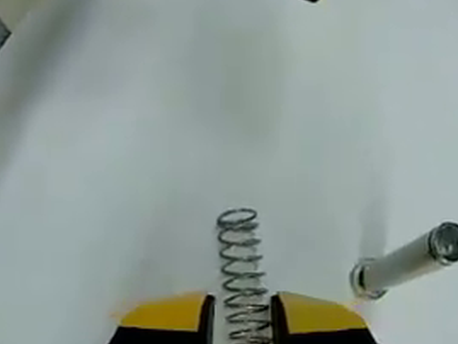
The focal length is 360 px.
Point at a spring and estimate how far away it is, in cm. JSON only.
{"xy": [246, 303], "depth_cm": 12.2}
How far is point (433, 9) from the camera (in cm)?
23.1
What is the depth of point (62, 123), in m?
0.159
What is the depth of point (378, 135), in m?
0.165
